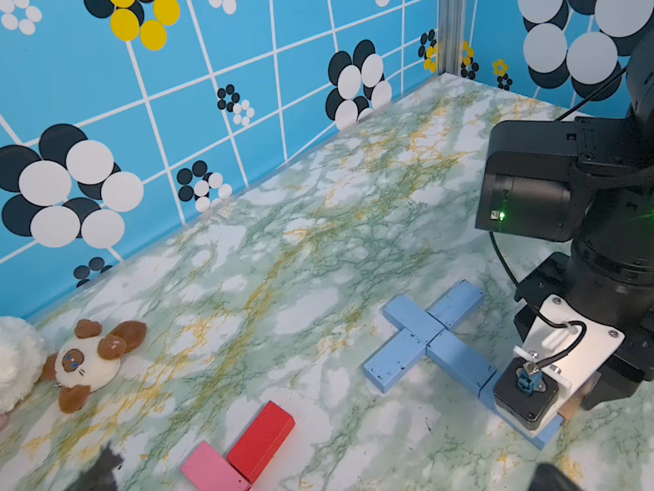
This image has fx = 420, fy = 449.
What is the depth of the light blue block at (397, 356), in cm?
42.0
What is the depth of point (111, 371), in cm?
44.9
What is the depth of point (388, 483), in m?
0.353
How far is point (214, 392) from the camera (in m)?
0.436
